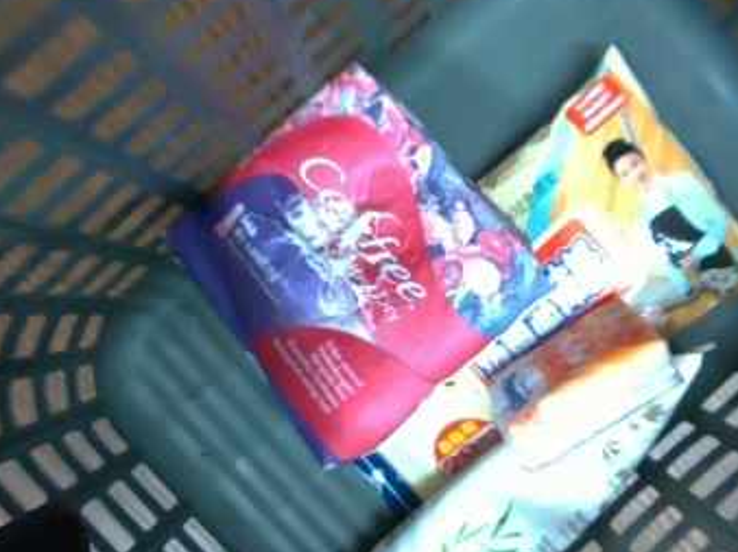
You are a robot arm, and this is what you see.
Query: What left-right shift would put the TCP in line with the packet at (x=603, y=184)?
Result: 0.070 m right
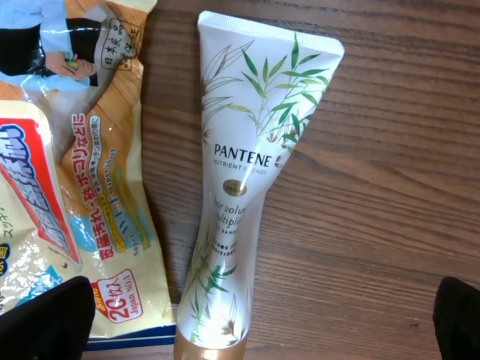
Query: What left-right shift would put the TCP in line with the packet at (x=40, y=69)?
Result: 0.094 m left
